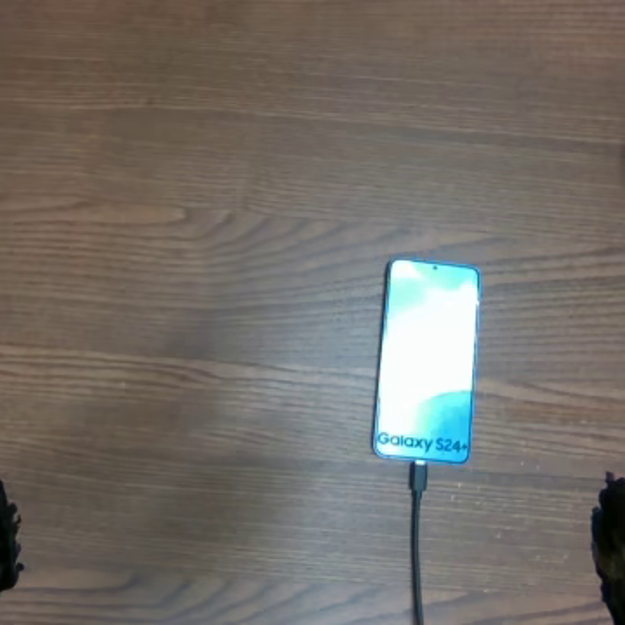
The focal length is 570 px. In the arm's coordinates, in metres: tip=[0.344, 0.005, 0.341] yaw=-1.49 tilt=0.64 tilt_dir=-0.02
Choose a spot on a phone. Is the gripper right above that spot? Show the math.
Phone: pixel (426, 361)
Where the gripper would land: (258, 437)
Offset right in the picture ≈ 0.130 m
Offset up in the picture ≈ 0.059 m
Picture right, in the arm's axes = (cos(yaw), sin(yaw)) = (cos(-1.49), sin(-1.49)) = (0.081, -0.997)
Picture up, in the arm's axes = (-sin(yaw), cos(yaw)) = (0.997, 0.081)
Move = offset right × picture right + offset up × picture up = 0.130 × (0.081, -0.997) + 0.059 × (0.997, 0.081) = (0.069, -0.125) m
Target = tip + move = (0.344, 0.005) + (0.069, -0.125) = (0.413, -0.120) m
Distance to move = √(0.069² + (-0.125)²) = 0.143 m
Lined up (within 0.02 m)? 0.143 ≥ 0.02, so no
